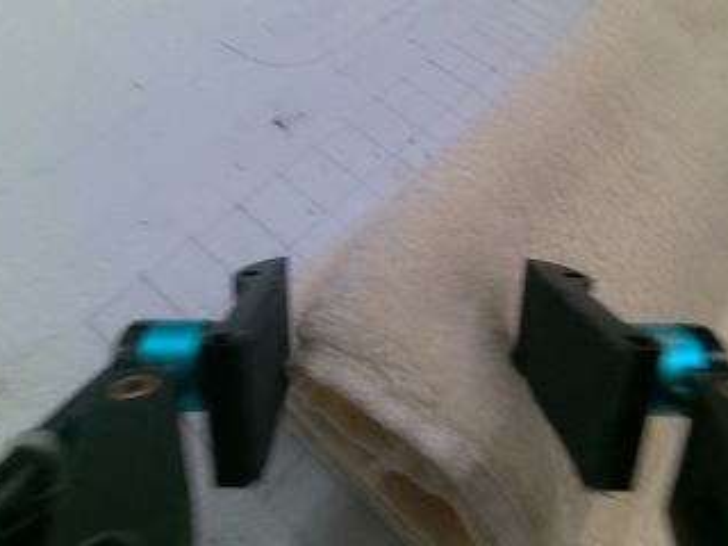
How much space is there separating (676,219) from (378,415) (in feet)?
0.430

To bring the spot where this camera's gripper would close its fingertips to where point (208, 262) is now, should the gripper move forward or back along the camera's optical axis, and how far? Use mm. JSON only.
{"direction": "forward", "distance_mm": 41}

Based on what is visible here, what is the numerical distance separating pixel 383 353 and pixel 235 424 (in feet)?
0.107

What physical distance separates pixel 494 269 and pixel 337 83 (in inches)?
4.88

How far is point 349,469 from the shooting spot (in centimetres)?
12.0

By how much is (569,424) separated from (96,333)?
0.404ft

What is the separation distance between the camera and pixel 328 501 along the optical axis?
12.5cm

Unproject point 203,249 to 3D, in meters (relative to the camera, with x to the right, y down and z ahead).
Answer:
(-0.051, -0.008, 0.157)

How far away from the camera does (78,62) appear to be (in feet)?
0.623

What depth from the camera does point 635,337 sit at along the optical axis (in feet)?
0.237

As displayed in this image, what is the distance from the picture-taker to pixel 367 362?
95 mm

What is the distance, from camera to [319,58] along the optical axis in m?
0.214

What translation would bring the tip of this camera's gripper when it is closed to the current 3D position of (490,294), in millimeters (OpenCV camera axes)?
(21, -2, 2)

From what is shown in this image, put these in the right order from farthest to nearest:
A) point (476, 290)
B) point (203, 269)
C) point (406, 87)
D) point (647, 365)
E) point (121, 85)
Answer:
point (406, 87)
point (121, 85)
point (203, 269)
point (476, 290)
point (647, 365)

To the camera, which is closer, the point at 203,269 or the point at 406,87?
the point at 203,269

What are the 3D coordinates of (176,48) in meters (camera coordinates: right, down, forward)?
(-0.078, -0.093, 0.202)

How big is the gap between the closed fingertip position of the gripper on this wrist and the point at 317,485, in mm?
53

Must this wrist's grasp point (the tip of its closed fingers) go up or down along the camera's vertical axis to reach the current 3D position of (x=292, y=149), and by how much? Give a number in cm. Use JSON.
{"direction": "up", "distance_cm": 5.4}

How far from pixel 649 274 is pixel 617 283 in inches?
0.62

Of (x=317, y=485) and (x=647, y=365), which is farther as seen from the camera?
(x=317, y=485)

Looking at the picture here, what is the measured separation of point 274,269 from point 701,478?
73mm

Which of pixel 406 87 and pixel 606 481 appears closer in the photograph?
pixel 606 481

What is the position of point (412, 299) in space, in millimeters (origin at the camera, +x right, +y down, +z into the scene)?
(11, 6, 107)

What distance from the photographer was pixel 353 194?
0.178 m

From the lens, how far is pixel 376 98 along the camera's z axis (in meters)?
0.206

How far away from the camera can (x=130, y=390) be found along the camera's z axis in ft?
0.216

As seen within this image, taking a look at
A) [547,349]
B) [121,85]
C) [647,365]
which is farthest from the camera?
[121,85]
